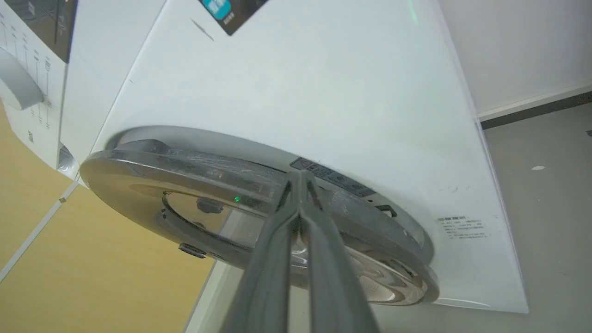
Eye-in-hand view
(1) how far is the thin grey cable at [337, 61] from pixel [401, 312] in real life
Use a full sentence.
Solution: I don't see the thin grey cable anywhere in the frame.
(2) what's the real distance pixel [368, 28] to pixel [45, 78]
Use a full sentence.
Solution: Pixel [368, 28] and pixel [45, 78] sit about 27.1 cm from each other.
(3) What distance is pixel [340, 181] from the camera at? Use a full sentence.
Solution: The camera sees pixel [340, 181] at a depth of 17.6 cm.
(4) Point to the door, then give the depth in cm.
Solution: [194, 185], 14.0 cm
